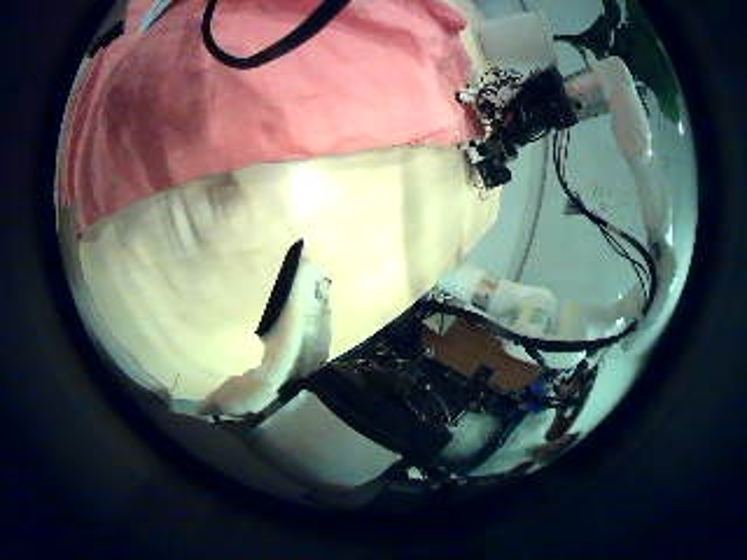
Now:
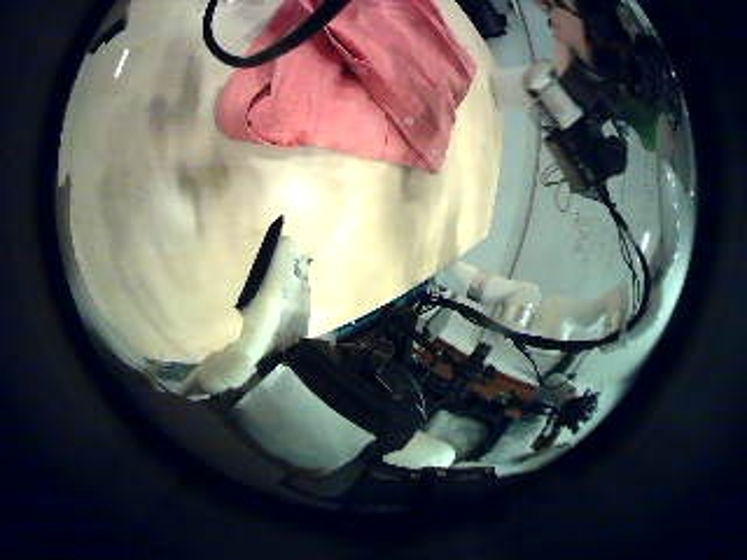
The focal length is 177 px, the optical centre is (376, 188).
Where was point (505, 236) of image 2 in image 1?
[519, 208]
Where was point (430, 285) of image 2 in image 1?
[434, 291]
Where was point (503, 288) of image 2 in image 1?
[511, 293]
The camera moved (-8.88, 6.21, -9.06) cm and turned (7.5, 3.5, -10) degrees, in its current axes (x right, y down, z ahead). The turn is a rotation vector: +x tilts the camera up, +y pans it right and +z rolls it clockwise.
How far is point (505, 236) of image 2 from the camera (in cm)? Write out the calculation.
Match in image 1: (519, 208)
Lens distortion: too large to triangulate
Depth by eye ≈ 100.5 cm
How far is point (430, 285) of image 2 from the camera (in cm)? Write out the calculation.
Match in image 1: (434, 291)
Lens distortion: too large to triangulate
Depth by eye ≈ 50.2 cm
